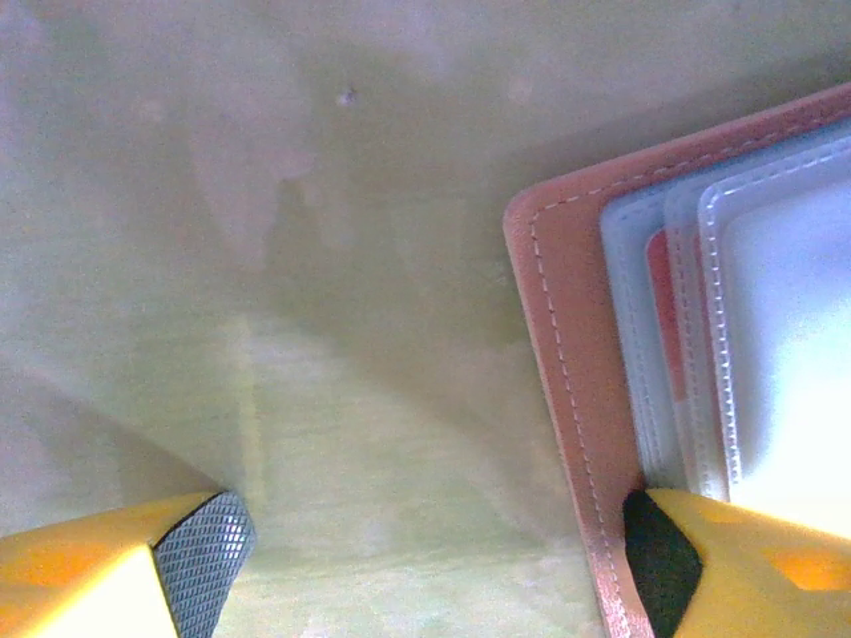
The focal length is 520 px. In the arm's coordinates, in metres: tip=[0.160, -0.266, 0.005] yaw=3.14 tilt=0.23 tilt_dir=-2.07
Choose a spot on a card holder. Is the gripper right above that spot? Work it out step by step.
Card holder: at (565, 346)
Where the gripper would land: (431, 481)
Gap right in the picture: about 0.020 m
Gap up in the picture: about 0.028 m
Picture right, in the arm's axes = (cos(yaw), sin(yaw)) = (cos(3.14), sin(3.14)) = (-1.000, 0.002)
Picture up, in the arm's axes = (-sin(yaw), cos(yaw)) = (-0.002, -1.000)
Move = gap right * picture right + gap up * picture up = 0.020 * (-1.000, 0.002) + 0.028 * (-0.002, -1.000) = (-0.020, -0.028) m
Goal = tip + move = (0.160, -0.266) + (-0.020, -0.028) = (0.140, -0.294) m
Length of the move = sqrt((-0.020)^2 + (-0.028)^2) = 0.034 m
Lined up (within 0.02 m)? 0.034 >= 0.02, so no
